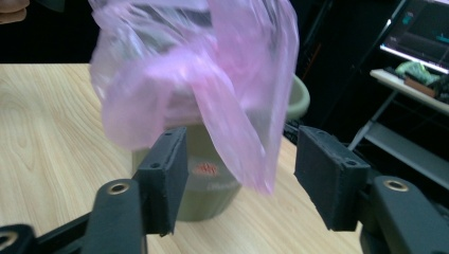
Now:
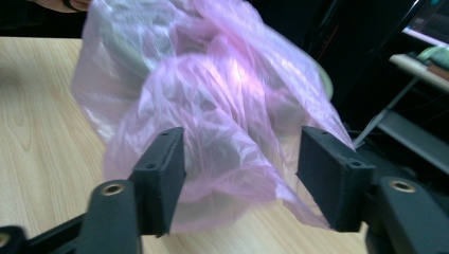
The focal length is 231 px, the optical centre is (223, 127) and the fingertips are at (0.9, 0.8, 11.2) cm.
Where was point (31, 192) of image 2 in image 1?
[36, 209]
